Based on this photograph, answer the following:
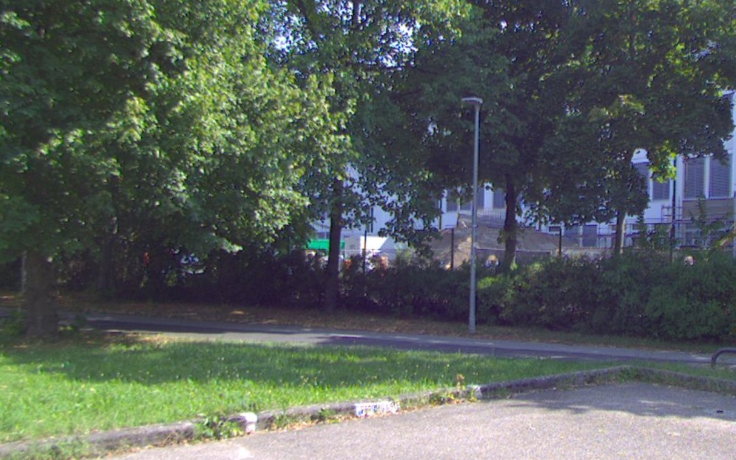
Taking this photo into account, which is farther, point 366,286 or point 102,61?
point 366,286

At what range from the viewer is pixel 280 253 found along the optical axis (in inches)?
908

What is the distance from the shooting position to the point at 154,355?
1089 cm

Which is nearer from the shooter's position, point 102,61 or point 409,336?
point 102,61

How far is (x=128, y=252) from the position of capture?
84.6 feet

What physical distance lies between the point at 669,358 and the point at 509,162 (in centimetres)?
770

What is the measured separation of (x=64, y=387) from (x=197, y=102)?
13.5 ft

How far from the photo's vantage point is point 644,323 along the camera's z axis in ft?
50.1

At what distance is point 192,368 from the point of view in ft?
32.1

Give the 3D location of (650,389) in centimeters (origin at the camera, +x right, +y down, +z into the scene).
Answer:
(316, 171, 888)

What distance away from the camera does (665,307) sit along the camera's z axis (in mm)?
14720

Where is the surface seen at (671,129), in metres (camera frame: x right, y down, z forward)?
(5.84, -1.87, 15.35)

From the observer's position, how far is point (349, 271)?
21.6 m

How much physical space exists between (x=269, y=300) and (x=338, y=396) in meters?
15.9

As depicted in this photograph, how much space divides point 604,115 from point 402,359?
7.84m

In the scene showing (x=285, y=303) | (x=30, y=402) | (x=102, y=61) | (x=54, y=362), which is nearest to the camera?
(x=30, y=402)

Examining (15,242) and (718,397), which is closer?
(718,397)

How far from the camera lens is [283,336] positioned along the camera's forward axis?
576 inches

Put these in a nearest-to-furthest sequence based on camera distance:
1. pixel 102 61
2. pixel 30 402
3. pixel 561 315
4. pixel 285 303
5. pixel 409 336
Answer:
pixel 30 402
pixel 102 61
pixel 409 336
pixel 561 315
pixel 285 303

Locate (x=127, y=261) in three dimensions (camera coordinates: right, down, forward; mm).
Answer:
(-7269, 942, 26152)

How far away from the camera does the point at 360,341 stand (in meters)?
13.1

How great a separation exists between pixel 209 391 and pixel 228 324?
906 cm

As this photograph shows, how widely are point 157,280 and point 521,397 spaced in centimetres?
1876
